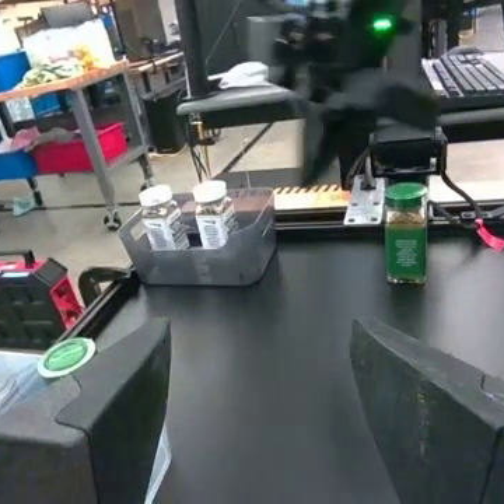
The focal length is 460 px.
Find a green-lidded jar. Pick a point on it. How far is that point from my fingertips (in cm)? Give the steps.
Where the fingertips would meet: pixel (263, 335), depth ~ 11.0 cm
Green-lidded jar: pixel (408, 193), depth ~ 47.6 cm
Ahead = object depth - fingertip depth = 47.6 - 11.0 = 36.6 cm
Right of the fingertips ~ 18.7 cm
Down from the fingertips ~ -8.5 cm
Distance = sqrt(ahead**2 + right**2 + down**2) = sqrt(36.6**2 + 18.7**2 + (-8.5)**2) = 42.0 cm
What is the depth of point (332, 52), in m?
0.332
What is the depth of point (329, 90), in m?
0.342
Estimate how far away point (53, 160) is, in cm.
322.1
